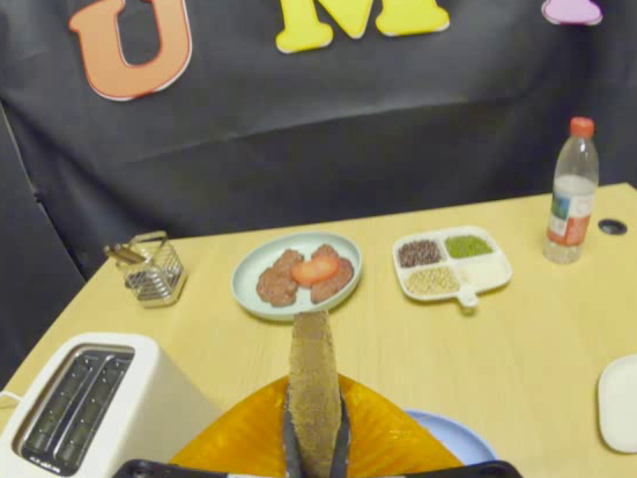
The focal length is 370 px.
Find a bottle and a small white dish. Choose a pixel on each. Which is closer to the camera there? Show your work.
Bottle: pixel (575, 183), depth ≈ 41.1 cm
Small white dish: pixel (306, 241), depth ≈ 62.7 cm
Depths: 41.1 < 62.7
Closer to the camera: bottle
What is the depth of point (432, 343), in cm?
40.2
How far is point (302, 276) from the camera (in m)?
0.53
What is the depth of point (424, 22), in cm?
62.5
